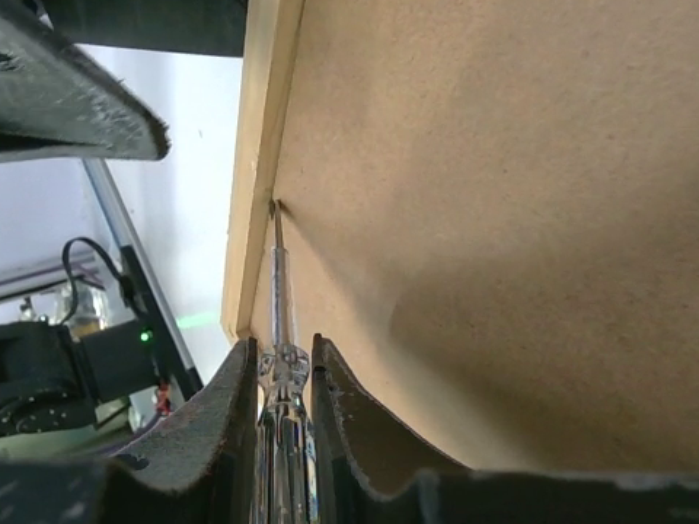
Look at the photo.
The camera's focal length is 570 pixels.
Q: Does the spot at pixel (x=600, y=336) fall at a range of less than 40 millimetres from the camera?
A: No
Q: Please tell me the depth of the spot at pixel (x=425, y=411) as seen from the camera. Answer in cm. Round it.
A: 14 centimetres
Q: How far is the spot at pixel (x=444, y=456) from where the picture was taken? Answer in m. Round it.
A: 0.08 metres
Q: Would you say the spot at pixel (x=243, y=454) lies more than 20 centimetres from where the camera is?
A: No
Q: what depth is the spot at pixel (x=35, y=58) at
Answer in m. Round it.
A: 0.11 metres
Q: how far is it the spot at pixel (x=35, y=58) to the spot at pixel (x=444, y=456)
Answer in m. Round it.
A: 0.11 metres
